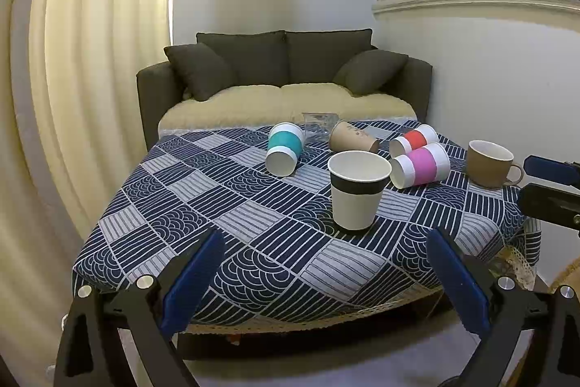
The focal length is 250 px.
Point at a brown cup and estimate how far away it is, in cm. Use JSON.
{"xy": [489, 161], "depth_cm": 38.9}
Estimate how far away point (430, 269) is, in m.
0.30
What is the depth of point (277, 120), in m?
0.97
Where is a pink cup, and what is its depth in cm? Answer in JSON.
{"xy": [428, 163], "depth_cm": 39.5}
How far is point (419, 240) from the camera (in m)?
0.30
